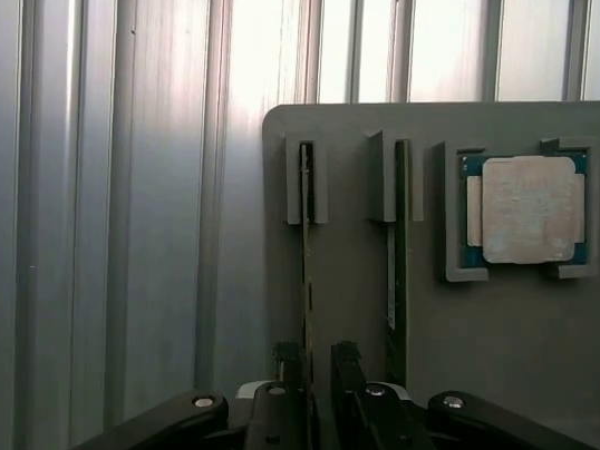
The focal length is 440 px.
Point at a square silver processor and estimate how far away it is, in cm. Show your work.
Location: (532, 216)
Endpoints: (532, 156), (532, 263)
Size in pixels = 263 - 156 = 107 px
Physical size ≈ 4.3 cm
Distance from the camera = focal length * physical size / size in pixels = 440 * 4.3 / 107 = 17.7 cm
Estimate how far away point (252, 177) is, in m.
0.191
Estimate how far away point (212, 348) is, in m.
0.195
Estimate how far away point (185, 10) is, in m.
0.190
